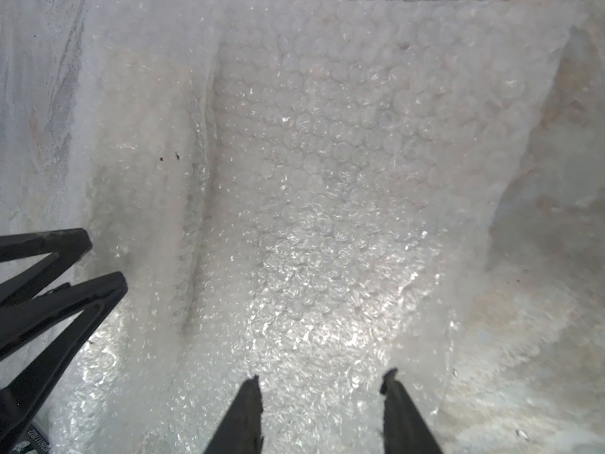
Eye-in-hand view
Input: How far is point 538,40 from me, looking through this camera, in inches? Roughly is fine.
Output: The depth is 5 inches.
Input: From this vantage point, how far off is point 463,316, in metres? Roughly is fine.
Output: Point 463,316 sits about 0.15 metres away.
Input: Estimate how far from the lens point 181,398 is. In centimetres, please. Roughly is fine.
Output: About 27 centimetres from the camera.
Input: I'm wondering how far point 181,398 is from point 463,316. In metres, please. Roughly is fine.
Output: Straight line: 0.22 metres.
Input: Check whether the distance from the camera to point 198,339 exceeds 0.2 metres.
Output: yes
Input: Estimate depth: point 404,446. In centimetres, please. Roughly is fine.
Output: Around 7 centimetres.
